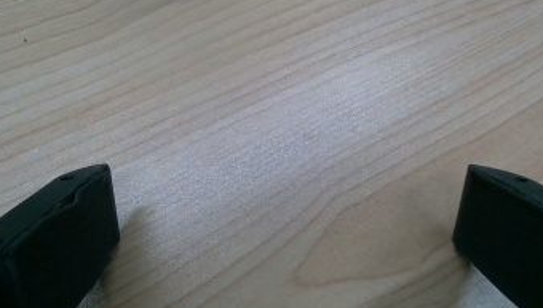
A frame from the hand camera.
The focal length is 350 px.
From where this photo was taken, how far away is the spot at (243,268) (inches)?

3.7

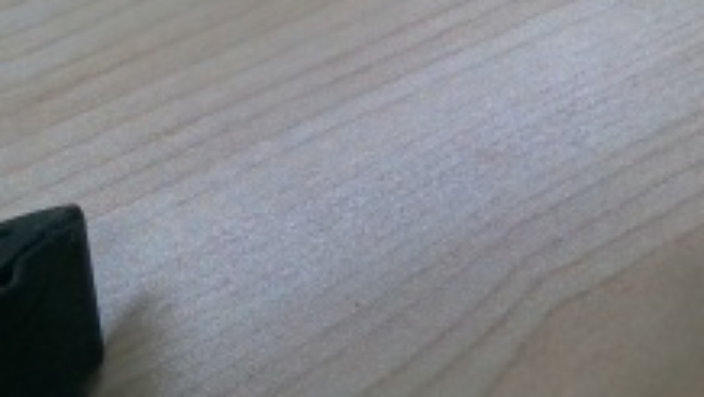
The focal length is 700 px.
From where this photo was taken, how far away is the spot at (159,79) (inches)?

4.7

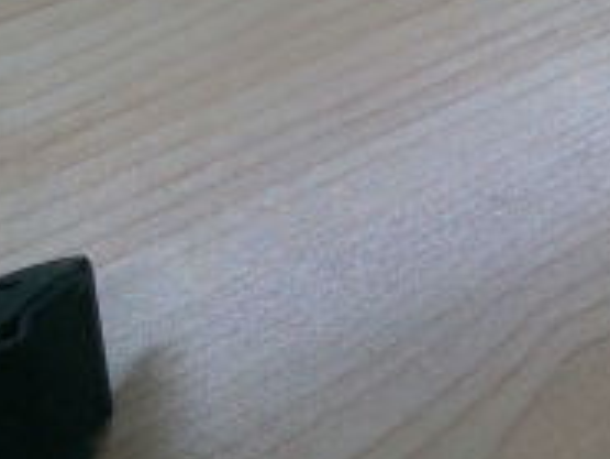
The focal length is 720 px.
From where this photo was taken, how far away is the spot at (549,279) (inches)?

4.1

